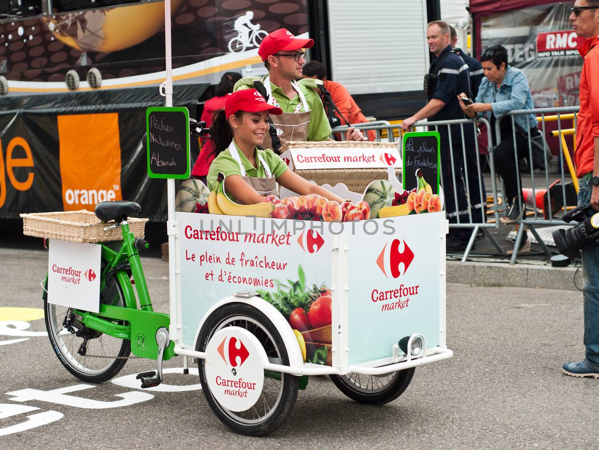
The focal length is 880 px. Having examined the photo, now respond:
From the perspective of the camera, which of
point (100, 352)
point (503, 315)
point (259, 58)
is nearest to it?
point (100, 352)

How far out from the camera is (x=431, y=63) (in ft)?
30.5

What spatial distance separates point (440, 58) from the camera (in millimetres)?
8990

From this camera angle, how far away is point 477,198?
892 cm

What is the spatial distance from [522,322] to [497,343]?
0.66 m

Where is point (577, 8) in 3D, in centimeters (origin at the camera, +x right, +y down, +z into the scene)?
(166, -129, 525)

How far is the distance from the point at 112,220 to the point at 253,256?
1198 millimetres

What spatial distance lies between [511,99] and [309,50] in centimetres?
254

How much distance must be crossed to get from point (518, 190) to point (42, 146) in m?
5.87

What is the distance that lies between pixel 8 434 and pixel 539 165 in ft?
18.5

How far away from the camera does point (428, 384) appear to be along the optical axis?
17.0ft

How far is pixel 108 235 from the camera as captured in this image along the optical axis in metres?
5.14

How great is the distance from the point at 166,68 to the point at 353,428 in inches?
81.5

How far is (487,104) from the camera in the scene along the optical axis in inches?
331

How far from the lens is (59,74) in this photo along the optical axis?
10.7 metres

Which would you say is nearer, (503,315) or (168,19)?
(168,19)

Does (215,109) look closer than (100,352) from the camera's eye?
No

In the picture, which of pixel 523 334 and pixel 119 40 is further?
pixel 119 40

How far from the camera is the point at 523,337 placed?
6.25m

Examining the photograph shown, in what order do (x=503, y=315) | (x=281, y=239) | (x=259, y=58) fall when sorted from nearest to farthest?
(x=281, y=239) < (x=503, y=315) < (x=259, y=58)

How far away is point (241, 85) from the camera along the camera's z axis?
209 inches

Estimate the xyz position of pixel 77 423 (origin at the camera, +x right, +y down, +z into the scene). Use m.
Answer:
(-1.17, 1.04, 4.60)

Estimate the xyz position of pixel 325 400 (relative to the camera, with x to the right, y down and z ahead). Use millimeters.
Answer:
(144, 987, 4946)
